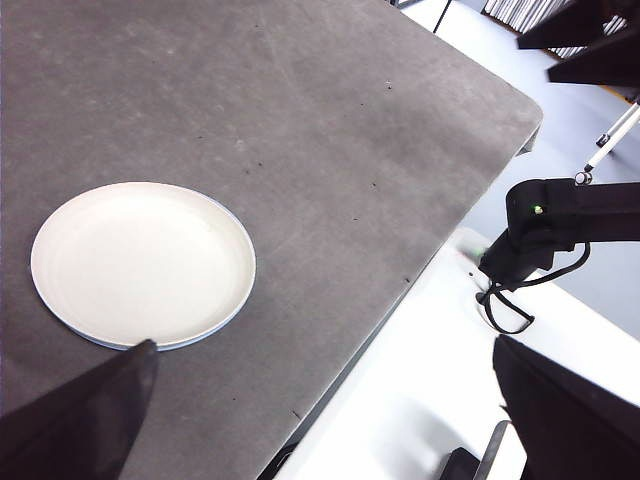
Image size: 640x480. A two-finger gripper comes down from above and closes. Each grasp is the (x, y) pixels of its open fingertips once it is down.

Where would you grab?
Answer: [[173, 247], [235, 210]]

